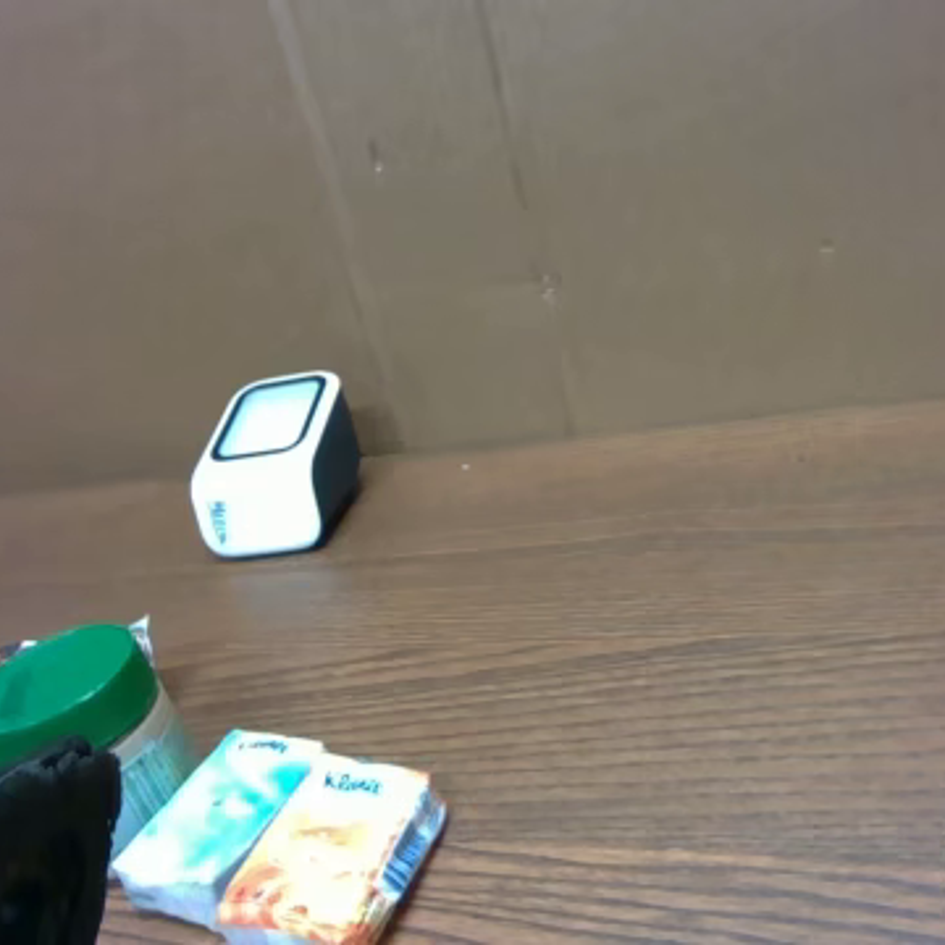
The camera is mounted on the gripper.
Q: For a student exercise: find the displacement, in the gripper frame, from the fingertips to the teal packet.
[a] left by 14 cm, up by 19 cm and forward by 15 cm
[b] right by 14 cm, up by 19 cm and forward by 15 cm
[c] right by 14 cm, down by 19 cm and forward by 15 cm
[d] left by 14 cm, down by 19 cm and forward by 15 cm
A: [d] left by 14 cm, down by 19 cm and forward by 15 cm
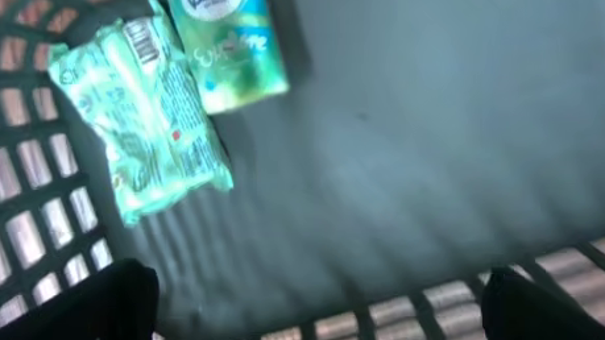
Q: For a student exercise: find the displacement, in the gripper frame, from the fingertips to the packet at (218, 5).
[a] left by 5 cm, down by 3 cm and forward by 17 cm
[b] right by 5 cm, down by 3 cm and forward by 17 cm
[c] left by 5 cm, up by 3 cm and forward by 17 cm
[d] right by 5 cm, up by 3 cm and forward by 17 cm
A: [c] left by 5 cm, up by 3 cm and forward by 17 cm
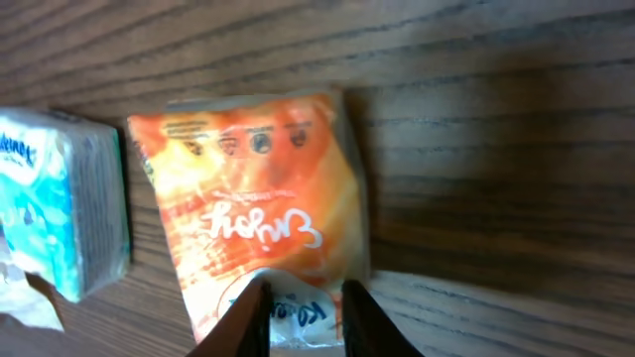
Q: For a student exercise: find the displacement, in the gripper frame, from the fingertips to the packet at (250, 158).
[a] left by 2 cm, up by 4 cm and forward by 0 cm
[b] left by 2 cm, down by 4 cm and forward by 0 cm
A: [a] left by 2 cm, up by 4 cm and forward by 0 cm
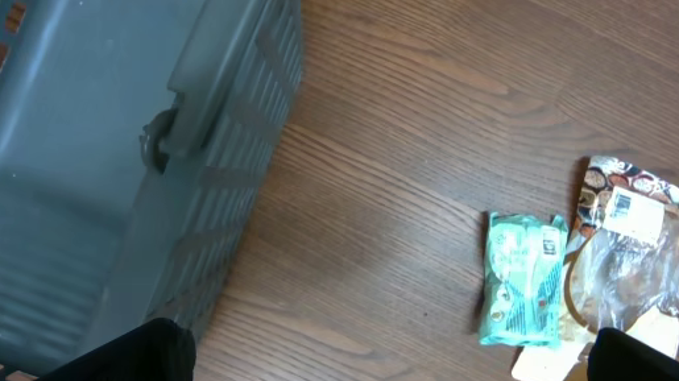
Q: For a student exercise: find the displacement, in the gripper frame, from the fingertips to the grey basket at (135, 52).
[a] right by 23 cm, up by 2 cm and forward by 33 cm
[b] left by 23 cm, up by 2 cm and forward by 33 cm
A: [b] left by 23 cm, up by 2 cm and forward by 33 cm
